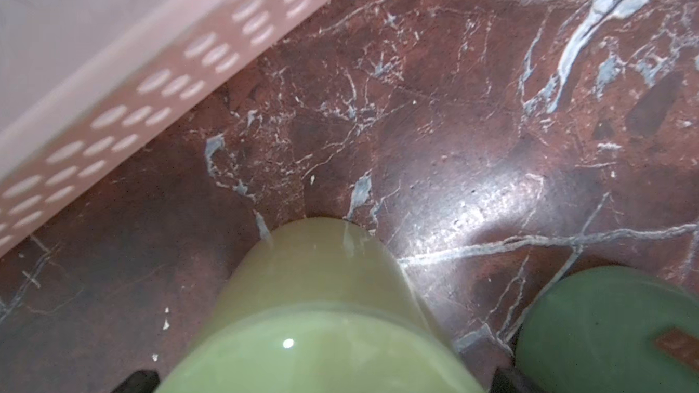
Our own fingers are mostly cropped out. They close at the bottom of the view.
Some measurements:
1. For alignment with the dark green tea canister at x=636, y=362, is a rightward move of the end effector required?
yes
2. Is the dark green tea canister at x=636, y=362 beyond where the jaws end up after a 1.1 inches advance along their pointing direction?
no
